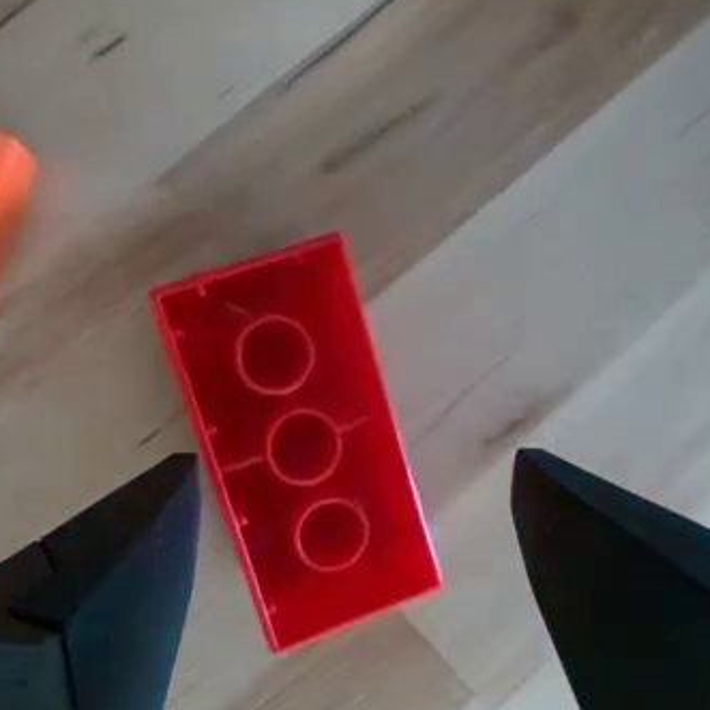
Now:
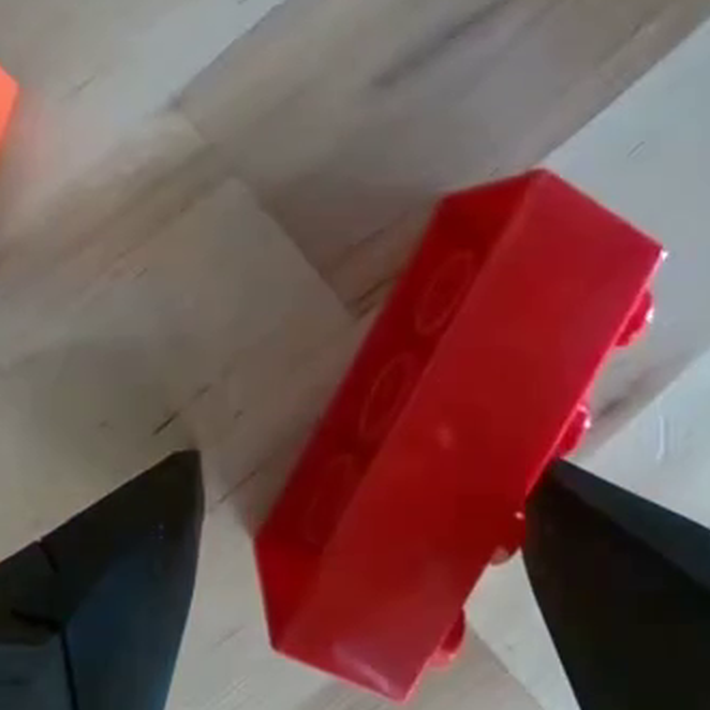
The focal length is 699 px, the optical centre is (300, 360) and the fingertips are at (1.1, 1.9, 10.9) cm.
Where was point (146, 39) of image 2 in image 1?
[139, 129]
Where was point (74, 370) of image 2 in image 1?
[73, 392]
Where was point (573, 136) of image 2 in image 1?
[480, 209]
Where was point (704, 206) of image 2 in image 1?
[582, 270]
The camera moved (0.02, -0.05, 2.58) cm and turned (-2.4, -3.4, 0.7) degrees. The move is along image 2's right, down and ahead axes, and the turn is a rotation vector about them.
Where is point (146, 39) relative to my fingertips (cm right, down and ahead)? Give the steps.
In image 1: (139, 129)
Lens distortion: small
With the camera's turn undone = (139, 129) rotated by (2.4, 3.4, -0.7) degrees = (177, 101)
Parallax in y = 101 − 39 = 62 px
Pixels from centre = 101 − 360 = -259 px
Depth = (focal length × move down − pixels from centre × move ahead) ÷ parallax = (699 × (-0.05) − (-259) × 2.58) ÷ 62 = (-34.95 − (-668.22)) ÷ 62 = 633.27 ÷ 62 = 10.2 cm
Right of the camera = (x − centre x) × depth ÷ focal length = (146 − 300) × 10.2 ÷ 699 = -2.2 cm
Down from the camera = (y − centre y) × depth ÷ focal length = (39 − 360) × 10.2 ÷ 699 = -4.7 cm
Offset = (right, down, depth) − fingertips = (-2.2, -4.7, 10.2) − (1.1, 1.9, 10.9) = (-3.3, -6.6, -0.7) cm
Would closing now pinch that exact spot? no
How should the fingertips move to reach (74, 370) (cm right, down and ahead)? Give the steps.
In image 1: (73, 392)
Lens distortion: small
With the camera's turn undone = (73, 392) rotated by (2.4, 3.4, -0.7) degrees = (118, 365)
Parallax in x = 118 − 74 = 44 px
Pixels from centre = 118 − 300 = -182 px
Depth = (focal length × move right − pixels from centre × move ahead) ÷ parallax = (699 × 0.02 − (-182) × 2.58) ÷ 44 = (13.98 − (-469.56)) ÷ 44 = 483.54 ÷ 44 = 11.0 cm
Right of the camera = (x − centre x) × depth ÷ focal length = (74 − 300) × 11.0 ÷ 699 = -3.6 cm
Down from the camera = (y − centre y) × depth ÷ focal length = (370 − 360) × 11.0 ÷ 699 = 0.2 cm
Offset = (right, down, depth) − fingertips = (-3.6, 0.2, 11.0) − (1.1, 1.9, 10.9) = (-4.7, -1.7, 0.1) cm
Would closing now pinch that exact spot? maybe
